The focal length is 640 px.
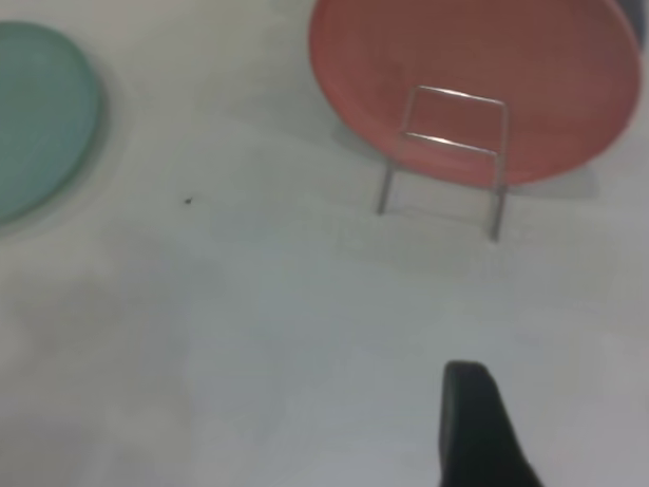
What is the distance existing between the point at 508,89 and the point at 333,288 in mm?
183

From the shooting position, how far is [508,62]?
0.429m

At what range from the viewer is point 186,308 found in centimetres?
46.7

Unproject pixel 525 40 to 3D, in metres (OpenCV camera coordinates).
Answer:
(0.127, -0.128, 0.411)

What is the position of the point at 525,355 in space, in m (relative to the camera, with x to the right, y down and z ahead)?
(0.133, 0.075, 0.430)

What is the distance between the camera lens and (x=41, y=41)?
582 millimetres

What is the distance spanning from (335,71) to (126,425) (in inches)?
11.23

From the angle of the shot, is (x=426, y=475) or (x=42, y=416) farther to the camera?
(x=42, y=416)

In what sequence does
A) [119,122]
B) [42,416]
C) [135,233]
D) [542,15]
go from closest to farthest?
[542,15] < [42,416] < [135,233] < [119,122]

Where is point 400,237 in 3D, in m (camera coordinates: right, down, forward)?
(0.056, -0.005, 0.476)

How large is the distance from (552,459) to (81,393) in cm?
31.4

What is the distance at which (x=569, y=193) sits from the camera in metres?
0.478

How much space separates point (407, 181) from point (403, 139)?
0.104 feet

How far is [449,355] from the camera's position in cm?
43.4

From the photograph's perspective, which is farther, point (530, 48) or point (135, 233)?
point (135, 233)

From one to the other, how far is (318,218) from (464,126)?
0.128 m

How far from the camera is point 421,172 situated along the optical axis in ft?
1.625

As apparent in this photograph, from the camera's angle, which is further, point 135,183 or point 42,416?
point 135,183

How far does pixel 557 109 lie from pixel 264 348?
10.03 inches

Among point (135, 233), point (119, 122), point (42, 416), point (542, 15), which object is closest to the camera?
point (542, 15)

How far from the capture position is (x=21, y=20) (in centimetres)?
61.0

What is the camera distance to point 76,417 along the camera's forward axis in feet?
1.444

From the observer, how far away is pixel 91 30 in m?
0.597
